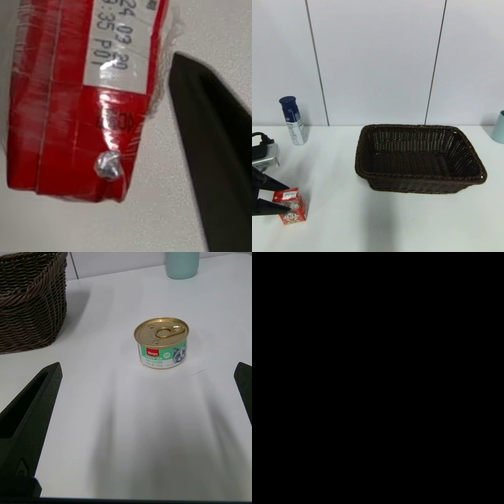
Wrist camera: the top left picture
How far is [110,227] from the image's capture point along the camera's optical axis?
0.623 feet

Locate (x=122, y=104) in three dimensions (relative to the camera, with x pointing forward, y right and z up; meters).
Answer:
(0.099, -0.001, 0.004)

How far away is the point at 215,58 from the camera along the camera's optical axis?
19.2 cm

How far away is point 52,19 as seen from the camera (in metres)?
0.099

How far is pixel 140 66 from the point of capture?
101 millimetres

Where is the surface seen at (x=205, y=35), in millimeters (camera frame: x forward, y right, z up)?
(191, 27, 32)

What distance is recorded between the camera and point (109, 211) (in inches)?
7.46

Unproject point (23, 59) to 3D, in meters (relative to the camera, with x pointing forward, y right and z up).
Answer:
(0.101, -0.020, 0.013)

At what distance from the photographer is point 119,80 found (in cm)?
9.9

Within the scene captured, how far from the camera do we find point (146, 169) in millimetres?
191

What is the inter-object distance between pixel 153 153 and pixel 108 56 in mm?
96

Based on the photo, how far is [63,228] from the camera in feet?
0.615

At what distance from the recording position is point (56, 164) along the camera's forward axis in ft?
0.324
